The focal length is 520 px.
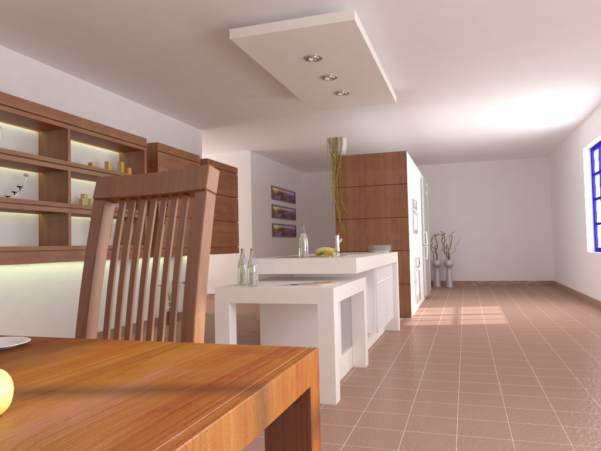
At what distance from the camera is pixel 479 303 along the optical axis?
7474 mm

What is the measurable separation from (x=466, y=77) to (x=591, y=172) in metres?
3.25

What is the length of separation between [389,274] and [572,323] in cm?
215

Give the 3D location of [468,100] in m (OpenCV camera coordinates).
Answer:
(1.92, -1.43, 5.93)

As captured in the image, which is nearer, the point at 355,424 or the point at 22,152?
the point at 355,424

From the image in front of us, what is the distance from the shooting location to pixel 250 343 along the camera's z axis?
4760mm

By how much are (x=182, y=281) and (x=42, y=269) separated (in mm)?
2276

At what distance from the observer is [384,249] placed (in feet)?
17.0

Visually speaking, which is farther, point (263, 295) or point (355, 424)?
point (263, 295)

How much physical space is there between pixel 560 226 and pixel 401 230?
173 inches

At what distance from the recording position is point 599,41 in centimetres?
425

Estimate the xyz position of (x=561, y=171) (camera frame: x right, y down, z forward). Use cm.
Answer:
(444, -91, 884)

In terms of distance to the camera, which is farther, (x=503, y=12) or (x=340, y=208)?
(x=340, y=208)

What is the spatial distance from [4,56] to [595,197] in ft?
23.3

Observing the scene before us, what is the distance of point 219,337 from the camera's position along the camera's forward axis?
3.11 metres

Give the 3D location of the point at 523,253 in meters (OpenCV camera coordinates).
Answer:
(4.37, 0.55, 10.20)

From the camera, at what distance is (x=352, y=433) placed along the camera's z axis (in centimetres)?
245

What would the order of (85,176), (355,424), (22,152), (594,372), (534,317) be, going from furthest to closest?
(534,317) → (85,176) → (22,152) → (594,372) → (355,424)

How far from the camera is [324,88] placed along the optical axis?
491 cm

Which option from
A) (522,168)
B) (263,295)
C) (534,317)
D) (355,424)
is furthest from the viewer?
(522,168)

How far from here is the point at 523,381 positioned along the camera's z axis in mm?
3281

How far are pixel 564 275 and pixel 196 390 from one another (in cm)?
958

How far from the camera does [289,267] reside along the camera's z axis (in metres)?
3.50
